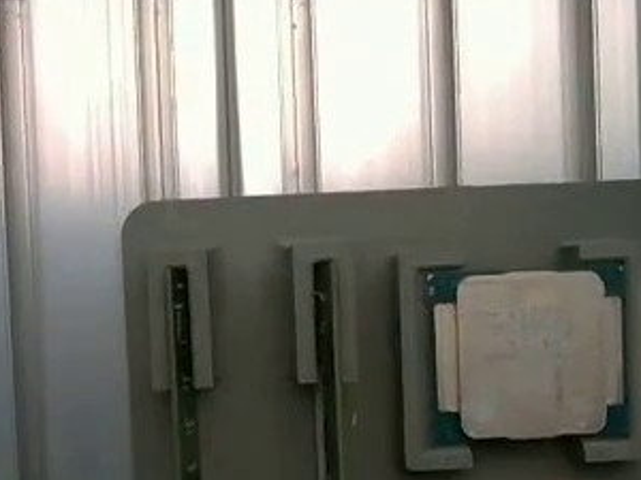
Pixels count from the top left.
Point to any ram. Answer: (327, 423)
Any square silver chip in view? Answer: yes
How far back from the lens is the spot at (272, 9)? Answer: approx. 0.244 m
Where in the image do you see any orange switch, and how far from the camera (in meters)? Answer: No orange switch in view, so I can't say.
At what distance from the camera does the spot at (99, 137) appear? Answer: approx. 0.236 m
